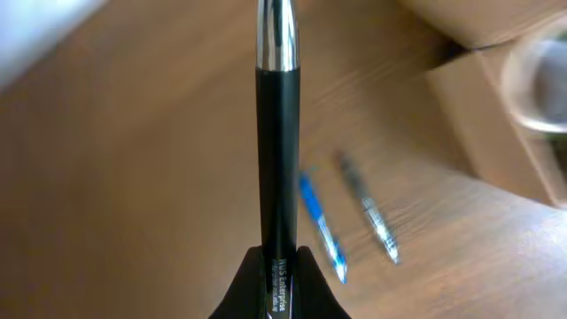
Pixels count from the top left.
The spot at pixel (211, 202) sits 35.0 cm from the camera.
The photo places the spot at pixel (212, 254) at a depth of 35.9 cm.
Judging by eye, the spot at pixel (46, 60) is 35.2 cm from the camera.
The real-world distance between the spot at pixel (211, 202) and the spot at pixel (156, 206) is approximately 7.2 cm.
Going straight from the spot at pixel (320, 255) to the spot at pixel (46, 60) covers 41.2 cm.
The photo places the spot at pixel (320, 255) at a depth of 34.1 cm.
